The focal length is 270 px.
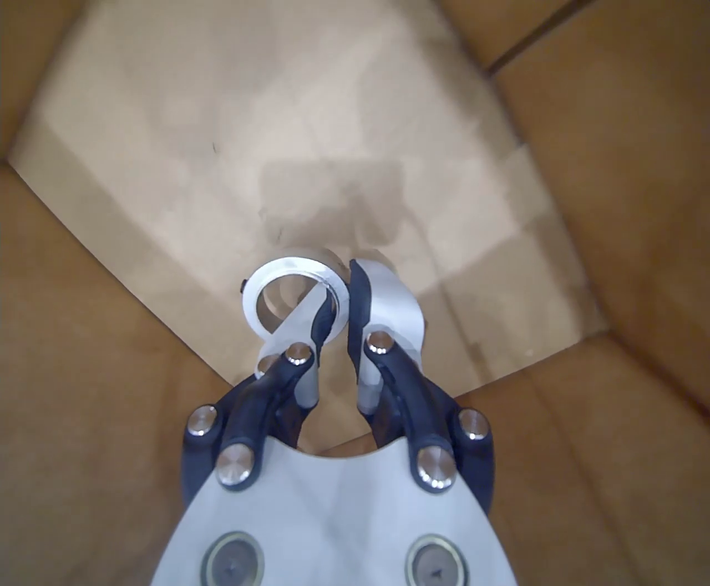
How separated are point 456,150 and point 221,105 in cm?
10.7

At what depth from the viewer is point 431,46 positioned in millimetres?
99

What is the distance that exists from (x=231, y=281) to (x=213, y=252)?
19mm

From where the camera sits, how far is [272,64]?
0.352ft

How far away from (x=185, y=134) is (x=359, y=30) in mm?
90

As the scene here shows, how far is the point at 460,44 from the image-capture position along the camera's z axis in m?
0.098

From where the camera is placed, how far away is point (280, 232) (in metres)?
0.136

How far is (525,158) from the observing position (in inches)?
4.38

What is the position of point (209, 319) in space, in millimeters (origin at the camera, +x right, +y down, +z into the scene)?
(-86, 24, 163)

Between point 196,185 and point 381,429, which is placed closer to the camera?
point 381,429

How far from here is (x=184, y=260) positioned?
149 mm

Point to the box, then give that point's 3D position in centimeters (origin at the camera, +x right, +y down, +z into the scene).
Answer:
(165,139), at (-8.8, -6.9, 12.4)

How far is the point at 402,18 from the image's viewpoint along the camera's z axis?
0.096 meters

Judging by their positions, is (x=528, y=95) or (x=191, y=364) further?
(x=191, y=364)

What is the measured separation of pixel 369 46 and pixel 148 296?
180mm

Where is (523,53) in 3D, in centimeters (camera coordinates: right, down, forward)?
(5.5, -7.0, 7.4)

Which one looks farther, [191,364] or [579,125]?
[191,364]

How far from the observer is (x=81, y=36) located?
106mm

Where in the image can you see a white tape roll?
(278,279)
